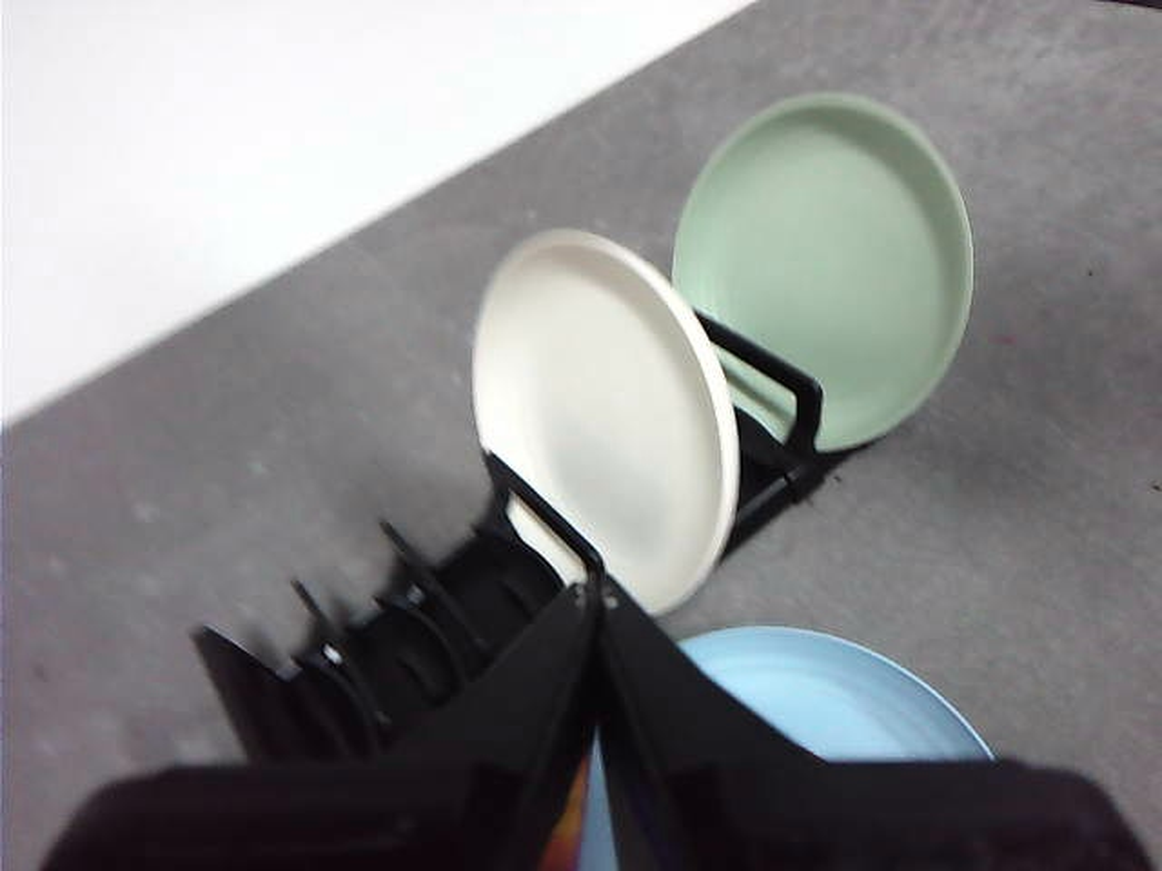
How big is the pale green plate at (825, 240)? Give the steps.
Physical size ≈ 14.5 cm
Edges: (749, 337), (945, 164)
Apparent size = √((945 − 749)² + (337 − 164)²) = 261 px
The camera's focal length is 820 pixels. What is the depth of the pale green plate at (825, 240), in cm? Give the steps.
Depth = focal length × physical size ÷ apparent size = 820 × 14.5 ÷ 261 = 45.6 cm
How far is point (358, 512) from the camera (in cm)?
55.2
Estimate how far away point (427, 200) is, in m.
0.818
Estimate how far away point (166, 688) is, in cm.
48.3
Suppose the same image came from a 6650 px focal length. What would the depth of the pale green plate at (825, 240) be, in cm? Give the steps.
Depth = focal length × physical size ÷ apparent size = 6650 × 14.5 ÷ 261 = 369.4 cm
